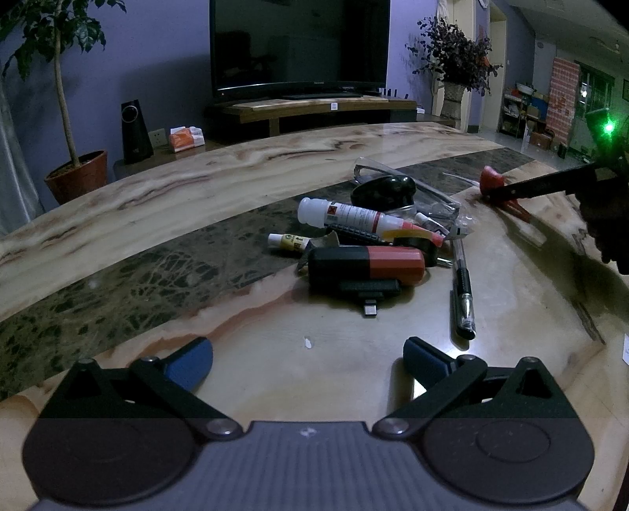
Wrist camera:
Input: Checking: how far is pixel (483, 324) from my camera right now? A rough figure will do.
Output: Approximately 17 cm.
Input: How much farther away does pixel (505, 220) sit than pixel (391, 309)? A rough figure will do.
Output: Approximately 11 cm.
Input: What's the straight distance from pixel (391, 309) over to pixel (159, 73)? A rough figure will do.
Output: Approximately 142 cm.
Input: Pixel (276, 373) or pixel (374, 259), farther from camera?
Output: Pixel (374, 259).
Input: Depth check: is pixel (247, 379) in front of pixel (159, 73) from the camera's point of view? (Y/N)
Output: Y.
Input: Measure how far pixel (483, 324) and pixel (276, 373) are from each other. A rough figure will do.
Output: Approximately 14 cm.
